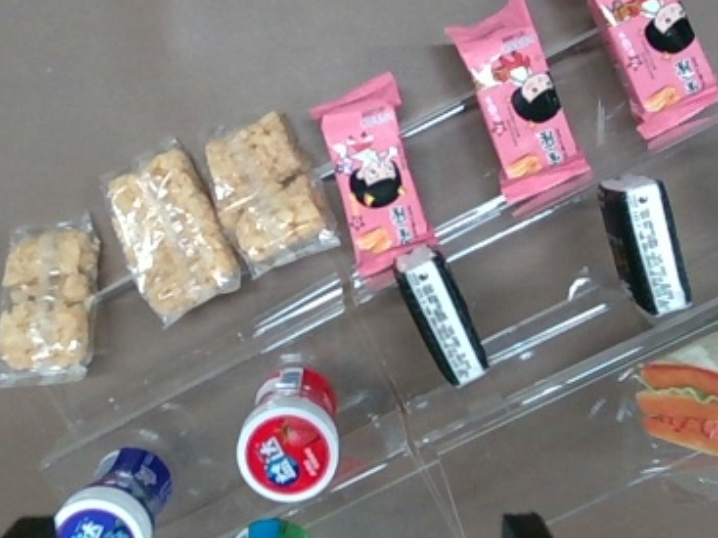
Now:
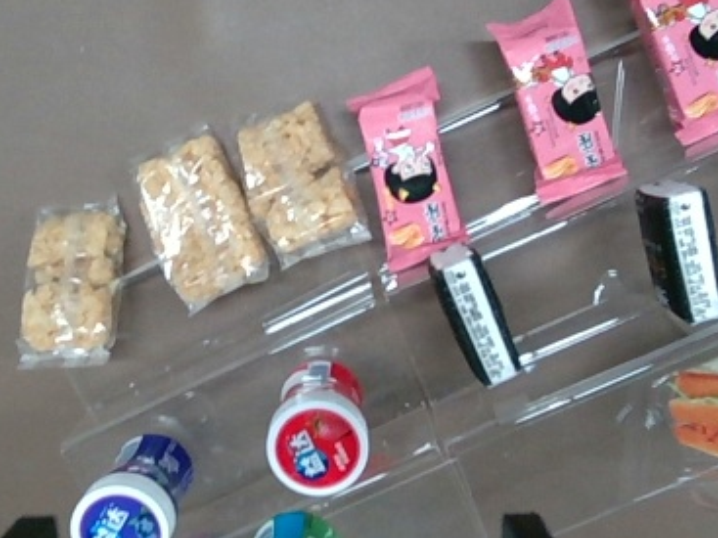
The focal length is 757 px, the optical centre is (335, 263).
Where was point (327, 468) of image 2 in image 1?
[298, 474]
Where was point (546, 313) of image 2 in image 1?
[517, 312]
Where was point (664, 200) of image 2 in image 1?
[622, 194]
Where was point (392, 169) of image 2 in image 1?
[356, 175]
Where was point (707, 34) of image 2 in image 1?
[662, 28]
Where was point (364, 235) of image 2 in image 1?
[333, 241]
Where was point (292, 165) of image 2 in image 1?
[259, 175]
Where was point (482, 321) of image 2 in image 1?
[447, 322]
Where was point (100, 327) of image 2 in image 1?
[75, 344]
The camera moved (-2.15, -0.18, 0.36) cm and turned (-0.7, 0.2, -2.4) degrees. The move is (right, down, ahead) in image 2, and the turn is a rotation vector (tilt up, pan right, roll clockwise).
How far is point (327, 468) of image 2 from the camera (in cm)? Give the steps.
Match in image 1: (298, 474)
Lens distortion: small
Without the rotation = (298, 474) rotated by (0.7, -0.2, 2.4) degrees = (287, 462)
Disparity in x = 287 - 327 = -40 px
Pixels from centre = 287 - 335 = -48 px
Depth = (focal length * move right - pixels from centre * move ahead) / disparity = (757 * (-2.15) - (-48) * 0.36) / (-40) = (-1627.55 - (-17.28)) / (-40) = -1610.27 / (-40) = 40.3 cm
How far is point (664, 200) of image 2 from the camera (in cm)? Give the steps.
Match in image 1: (622, 194)
Lens distortion: small
Without the rotation = (622, 194) rotated by (0.7, -0.2, 2.4) degrees = (622, 197)
Disparity in x = 622 - 664 = -42 px
Pixels from centre = 622 - 335 = 287 px
Depth = (focal length * move right - pixels from centre * move ahead) / disparity = (757 * (-2.15) - 287 * 0.36) / (-42) = (-1627.55 - 103.32) / (-42) = -1730.87 / (-42) = 41.2 cm
